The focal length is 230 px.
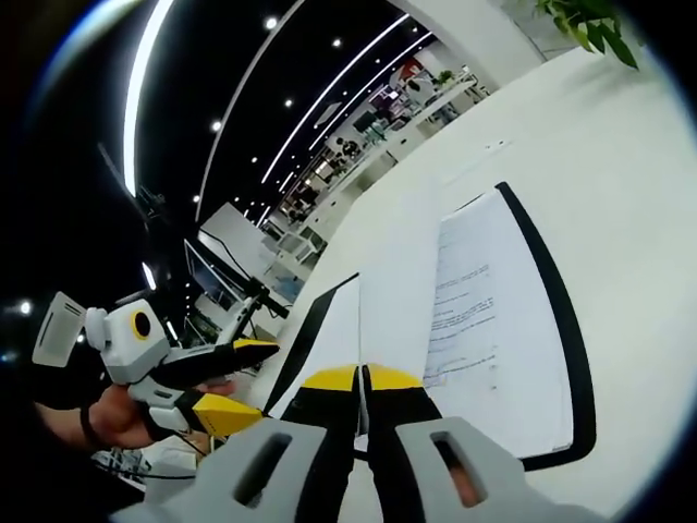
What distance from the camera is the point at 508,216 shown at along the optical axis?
0.693 ft

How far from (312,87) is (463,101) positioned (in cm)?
309.5

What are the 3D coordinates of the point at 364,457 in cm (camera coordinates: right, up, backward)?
(0.7, -16.9, -15.3)

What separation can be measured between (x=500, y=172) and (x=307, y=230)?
3.220 metres

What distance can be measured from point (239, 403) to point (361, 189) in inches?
123.65

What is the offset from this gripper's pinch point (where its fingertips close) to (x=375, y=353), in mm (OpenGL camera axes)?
(16, -34, -115)

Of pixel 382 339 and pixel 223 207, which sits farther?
pixel 223 207

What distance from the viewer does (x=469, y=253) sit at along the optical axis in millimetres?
226

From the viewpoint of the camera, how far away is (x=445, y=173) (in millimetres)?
453

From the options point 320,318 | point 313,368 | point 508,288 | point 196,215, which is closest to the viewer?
point 508,288

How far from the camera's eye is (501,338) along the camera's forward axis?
135mm

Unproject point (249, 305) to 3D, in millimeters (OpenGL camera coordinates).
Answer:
(-278, -101, -548)

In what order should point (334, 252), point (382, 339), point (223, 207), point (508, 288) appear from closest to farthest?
point (508, 288), point (382, 339), point (334, 252), point (223, 207)

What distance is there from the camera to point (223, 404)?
11.6 centimetres

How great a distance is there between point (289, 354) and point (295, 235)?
294.7cm

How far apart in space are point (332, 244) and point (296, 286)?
11.010ft

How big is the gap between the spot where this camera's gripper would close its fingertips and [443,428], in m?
0.078

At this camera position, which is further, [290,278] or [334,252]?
[290,278]

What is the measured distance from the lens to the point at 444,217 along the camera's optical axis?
0.336 m

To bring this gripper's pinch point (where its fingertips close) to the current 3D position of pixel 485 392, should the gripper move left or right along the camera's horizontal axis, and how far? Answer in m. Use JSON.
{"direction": "right", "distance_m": 0.079}

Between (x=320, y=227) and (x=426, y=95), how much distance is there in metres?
3.156

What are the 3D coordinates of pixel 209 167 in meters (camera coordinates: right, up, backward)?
(-2.362, 1.595, -2.893)

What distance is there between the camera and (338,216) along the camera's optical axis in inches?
108.35

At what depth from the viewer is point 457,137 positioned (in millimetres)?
563

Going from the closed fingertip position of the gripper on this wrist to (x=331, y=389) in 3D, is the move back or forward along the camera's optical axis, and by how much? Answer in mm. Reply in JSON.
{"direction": "back", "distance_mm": 44}

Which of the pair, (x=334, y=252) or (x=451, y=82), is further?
(x=451, y=82)

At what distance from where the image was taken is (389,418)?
0.062 meters
